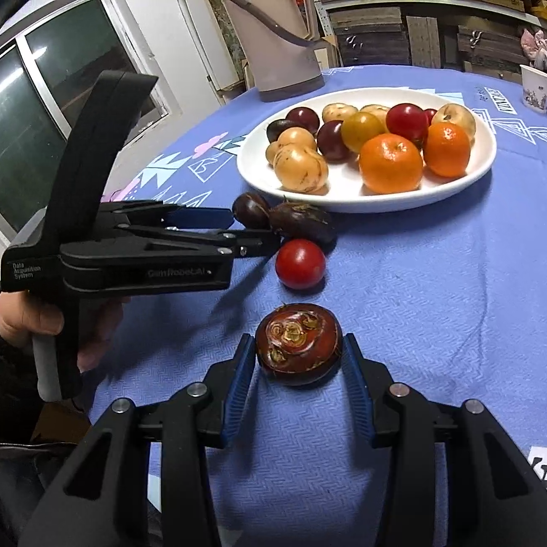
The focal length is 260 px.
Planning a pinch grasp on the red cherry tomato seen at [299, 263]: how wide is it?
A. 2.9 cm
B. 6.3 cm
A

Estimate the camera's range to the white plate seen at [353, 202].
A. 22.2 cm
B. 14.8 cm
B

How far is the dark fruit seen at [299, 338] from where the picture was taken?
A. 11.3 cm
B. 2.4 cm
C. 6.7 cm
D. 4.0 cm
A

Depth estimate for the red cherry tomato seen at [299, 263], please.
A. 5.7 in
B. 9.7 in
A

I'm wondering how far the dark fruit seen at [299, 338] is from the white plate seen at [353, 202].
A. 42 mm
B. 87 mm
B

